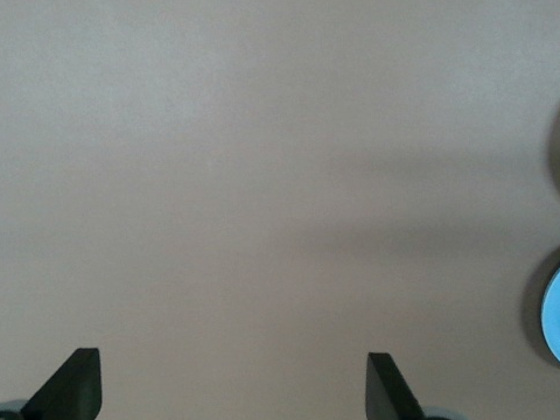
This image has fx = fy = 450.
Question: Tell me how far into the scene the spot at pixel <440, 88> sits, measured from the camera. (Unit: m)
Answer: ~0.542 metres.

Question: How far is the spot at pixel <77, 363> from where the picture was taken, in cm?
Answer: ~13.9 centimetres.

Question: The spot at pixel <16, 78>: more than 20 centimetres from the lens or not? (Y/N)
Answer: Y.

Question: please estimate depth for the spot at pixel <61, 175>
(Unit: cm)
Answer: ~55.7 centimetres.

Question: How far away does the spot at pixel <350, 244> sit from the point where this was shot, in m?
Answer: ~0.580 metres.

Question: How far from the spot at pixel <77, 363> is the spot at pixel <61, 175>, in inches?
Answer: ~18.8 inches.

